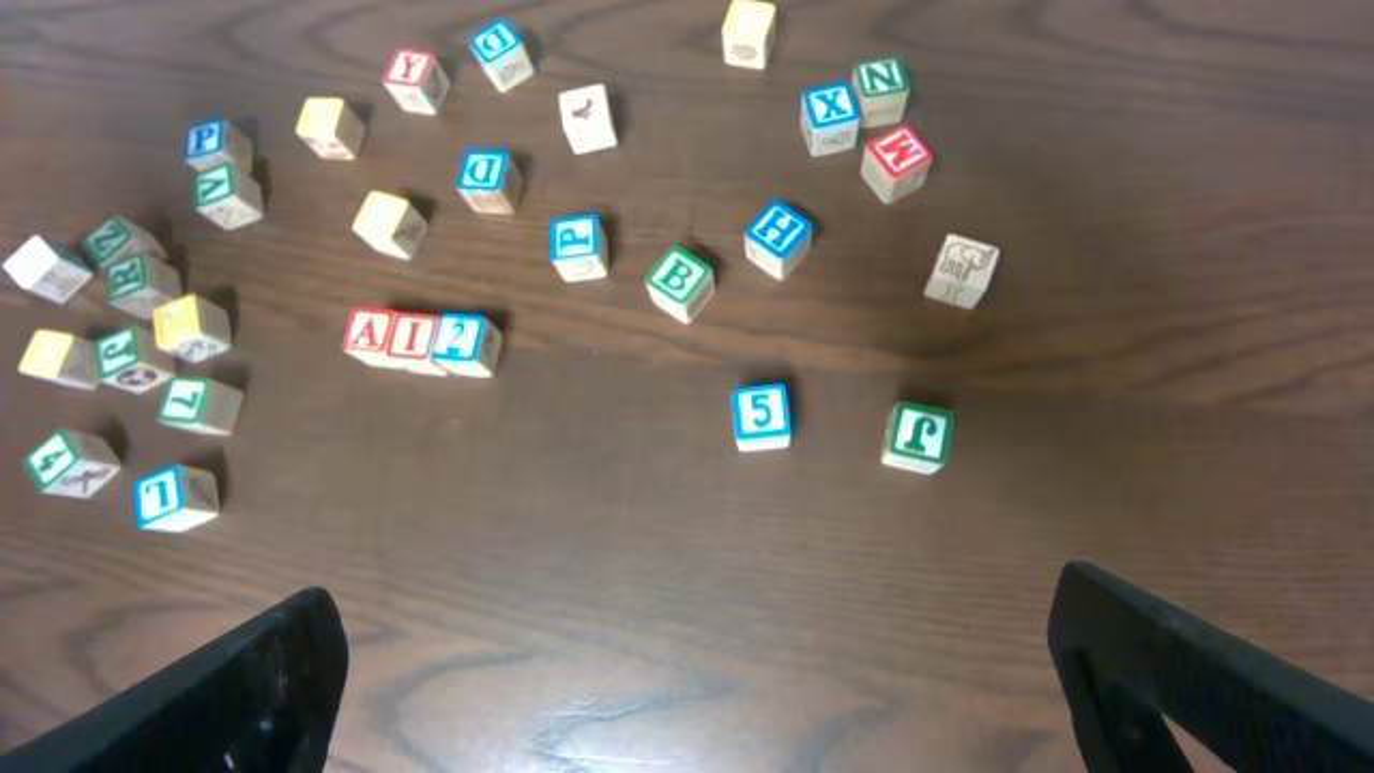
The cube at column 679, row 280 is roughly 3.7 centimetres across.
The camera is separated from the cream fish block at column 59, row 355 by 45.4 centimetres.
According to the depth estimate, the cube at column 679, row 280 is 41.4 centimetres from the camera.
